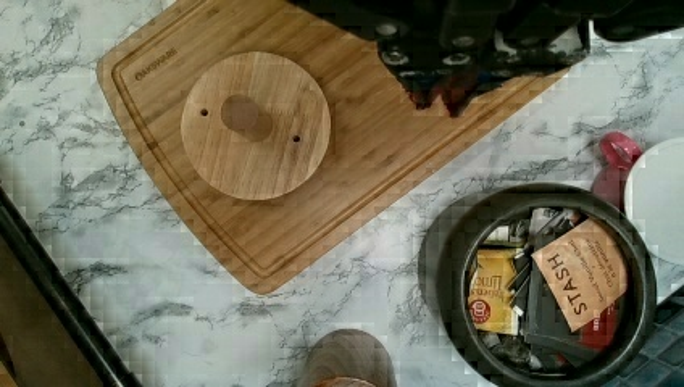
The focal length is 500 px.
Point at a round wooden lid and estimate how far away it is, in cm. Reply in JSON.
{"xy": [255, 124], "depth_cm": 41.7}
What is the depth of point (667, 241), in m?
0.47
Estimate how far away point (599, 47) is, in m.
0.51
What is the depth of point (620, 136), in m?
0.49
